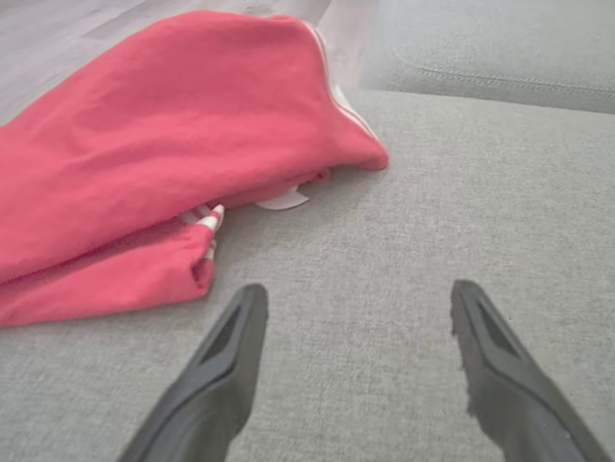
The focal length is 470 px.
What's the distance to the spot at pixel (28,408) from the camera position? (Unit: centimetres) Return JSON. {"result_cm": 17.5}
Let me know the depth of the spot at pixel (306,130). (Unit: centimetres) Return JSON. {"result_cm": 24.0}
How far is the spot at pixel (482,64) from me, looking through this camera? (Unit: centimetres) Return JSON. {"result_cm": 55.5}
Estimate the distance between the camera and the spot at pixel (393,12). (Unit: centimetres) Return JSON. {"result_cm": 74.1}
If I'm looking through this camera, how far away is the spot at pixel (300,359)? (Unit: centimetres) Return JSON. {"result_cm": 18.3}
